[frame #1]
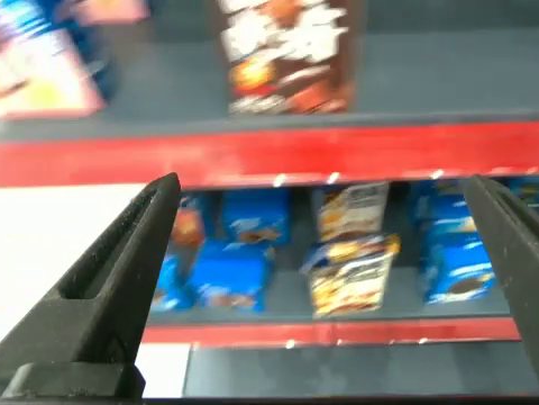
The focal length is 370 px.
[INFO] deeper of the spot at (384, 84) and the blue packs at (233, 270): the blue packs at (233, 270)
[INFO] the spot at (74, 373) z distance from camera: 2.6 in
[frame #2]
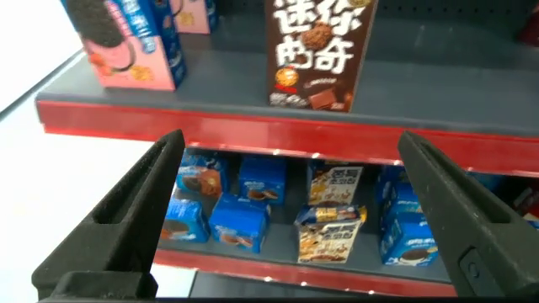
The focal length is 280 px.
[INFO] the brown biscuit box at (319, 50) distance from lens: 9.7 in
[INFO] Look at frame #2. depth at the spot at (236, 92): 11.9 in
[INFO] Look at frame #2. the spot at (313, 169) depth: 22.3 in
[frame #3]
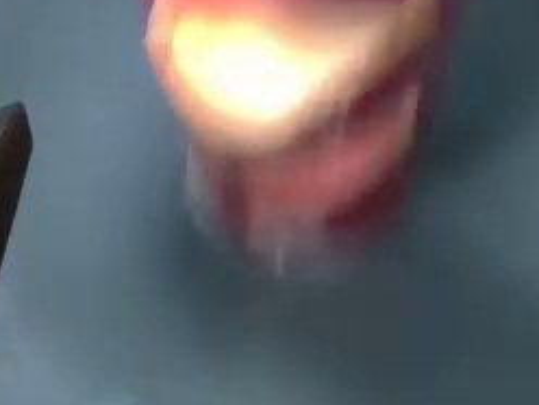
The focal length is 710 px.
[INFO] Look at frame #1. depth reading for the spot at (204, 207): 25.1 in
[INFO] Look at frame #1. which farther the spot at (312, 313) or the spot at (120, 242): the spot at (312, 313)
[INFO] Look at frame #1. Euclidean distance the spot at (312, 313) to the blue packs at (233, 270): 5.6 in
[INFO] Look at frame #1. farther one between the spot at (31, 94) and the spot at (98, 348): the spot at (31, 94)
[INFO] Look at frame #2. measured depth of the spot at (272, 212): 25.3 in
